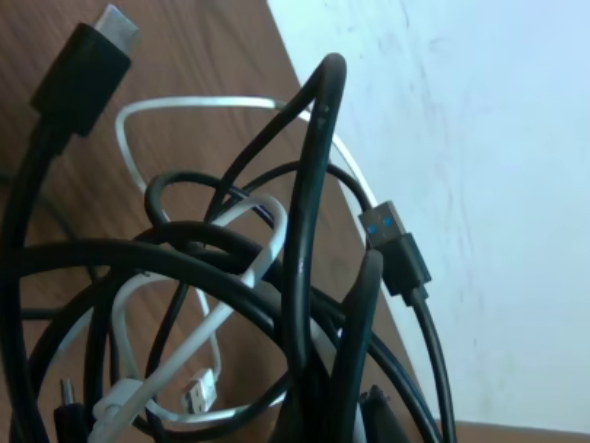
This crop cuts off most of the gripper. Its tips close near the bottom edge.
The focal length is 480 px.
Which side of the fingers is the white plug at (x=198, y=398) on, and how far over in cm? A rough figure will do.
Answer: 12 cm left
How far is it, along the gripper's heading, from the fingertips to the white plug at (x=198, y=398) in cm? A rough figure will do.
Answer: 23 cm
